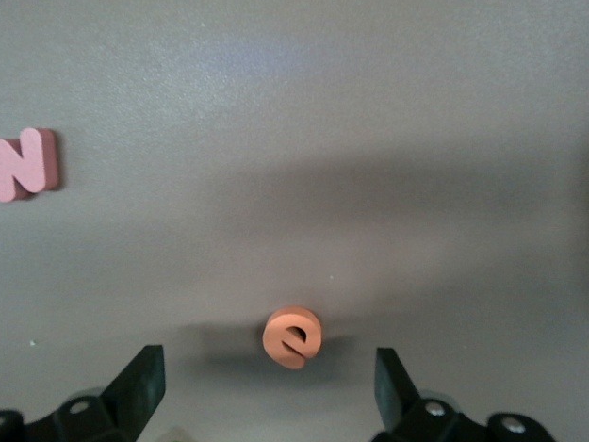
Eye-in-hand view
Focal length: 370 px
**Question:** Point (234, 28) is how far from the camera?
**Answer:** 138 mm

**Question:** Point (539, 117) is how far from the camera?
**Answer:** 140 mm

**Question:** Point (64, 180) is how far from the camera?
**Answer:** 154 mm

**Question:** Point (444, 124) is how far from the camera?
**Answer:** 142 mm

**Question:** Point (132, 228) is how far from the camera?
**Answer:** 157 mm

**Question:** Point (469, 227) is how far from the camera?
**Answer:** 151 mm

